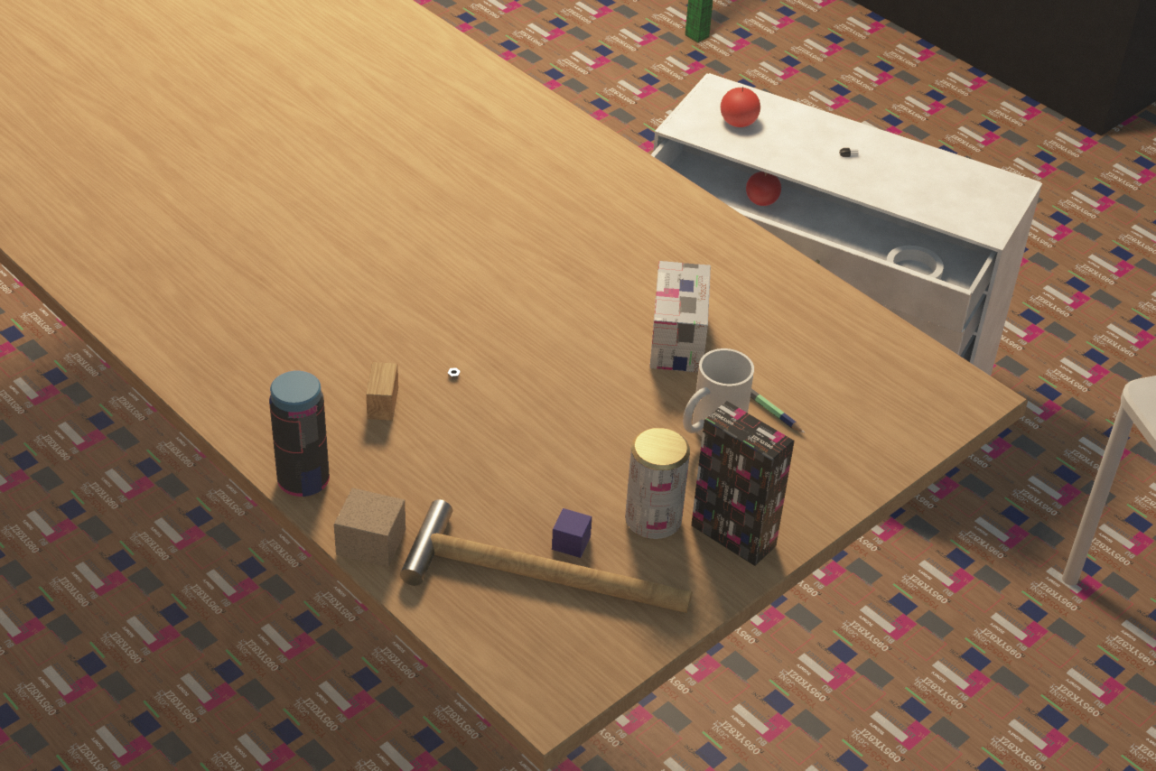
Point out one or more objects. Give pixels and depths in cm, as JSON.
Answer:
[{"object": "cube", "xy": [572, 533], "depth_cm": 205.7}, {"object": "block", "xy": [382, 391], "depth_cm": 220.3}]

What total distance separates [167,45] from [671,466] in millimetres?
1236

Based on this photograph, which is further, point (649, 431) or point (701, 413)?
point (701, 413)

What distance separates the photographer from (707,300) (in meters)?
2.293

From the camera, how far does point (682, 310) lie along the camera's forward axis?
2.277 metres

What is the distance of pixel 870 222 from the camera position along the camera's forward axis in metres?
3.333

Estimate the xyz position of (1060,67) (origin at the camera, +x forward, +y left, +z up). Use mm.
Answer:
(4249, -1122, 740)

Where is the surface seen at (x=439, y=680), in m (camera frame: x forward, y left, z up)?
(3.025, 0.229, -0.488)

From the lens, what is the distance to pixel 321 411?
2.056m

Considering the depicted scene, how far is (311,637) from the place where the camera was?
121.22 inches

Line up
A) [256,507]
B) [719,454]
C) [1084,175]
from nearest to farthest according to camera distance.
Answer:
1. [719,454]
2. [256,507]
3. [1084,175]

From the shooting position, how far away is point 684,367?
230.9cm

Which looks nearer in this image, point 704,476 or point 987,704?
point 704,476

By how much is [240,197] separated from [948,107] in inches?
89.12

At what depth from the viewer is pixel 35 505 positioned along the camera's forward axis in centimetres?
327.2

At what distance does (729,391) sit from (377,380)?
0.426 meters

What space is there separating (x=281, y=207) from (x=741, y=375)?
2.360 feet

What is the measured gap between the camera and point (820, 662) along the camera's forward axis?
10.127 feet
